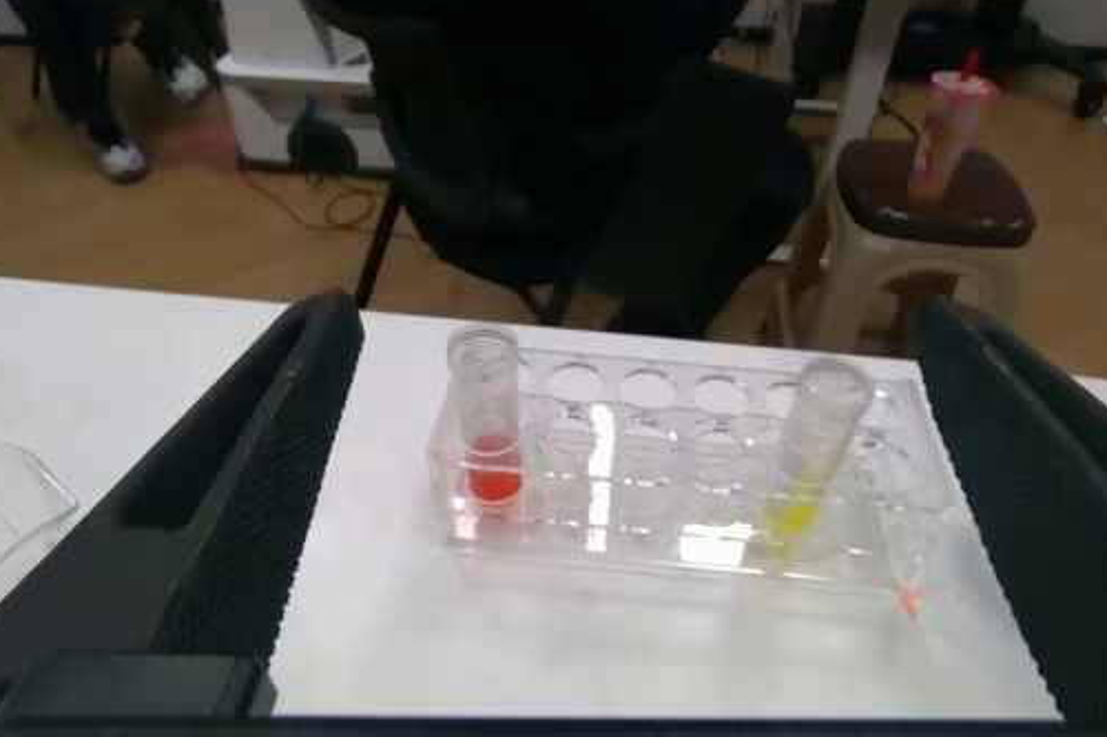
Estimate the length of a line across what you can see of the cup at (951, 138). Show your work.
Physical span ~ 18.0 cm
Edges: (937, 198), (967, 77)
Span in pixels = sqrt((967 - 937)**2 + (198 - 77)**2) = 125 px
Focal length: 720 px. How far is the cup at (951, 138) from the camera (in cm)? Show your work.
Depth = focal length * physical span / span in pixels = 720 * 18.0 / 125 = 103.7 cm
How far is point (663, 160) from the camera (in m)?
0.865
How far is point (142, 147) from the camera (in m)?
2.177
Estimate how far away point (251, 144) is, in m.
2.037
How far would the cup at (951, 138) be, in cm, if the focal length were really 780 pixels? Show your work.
Depth = focal length * physical span / span in pixels = 780 * 18.0 / 125 = 112.3 cm
